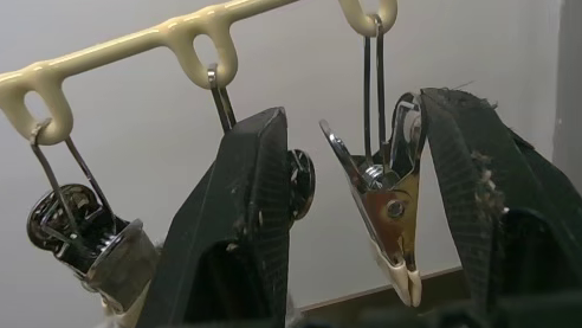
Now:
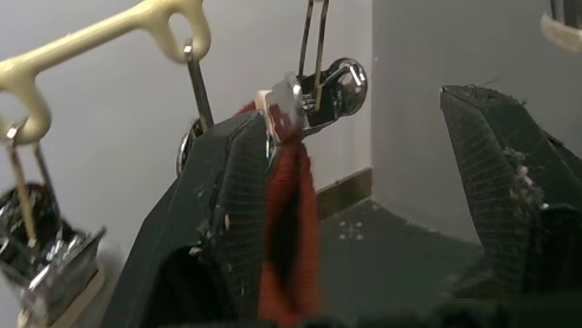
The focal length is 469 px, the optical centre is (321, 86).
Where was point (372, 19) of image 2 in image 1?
[557, 81]
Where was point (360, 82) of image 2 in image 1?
moved
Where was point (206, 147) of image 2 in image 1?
on the gripper
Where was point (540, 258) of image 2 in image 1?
on the gripper
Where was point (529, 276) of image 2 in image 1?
on the gripper
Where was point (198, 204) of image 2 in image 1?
on the gripper
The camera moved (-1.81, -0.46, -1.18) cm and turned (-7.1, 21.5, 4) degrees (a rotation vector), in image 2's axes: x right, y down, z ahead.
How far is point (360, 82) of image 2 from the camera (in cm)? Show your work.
Same point in image 1: it moved, so can't triangulate
Depth ≈ 16.5 cm
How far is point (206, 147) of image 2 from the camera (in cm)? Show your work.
Same point in image 1: it moves with the camera, so can't triangulate
Depth ≈ 8.3 cm
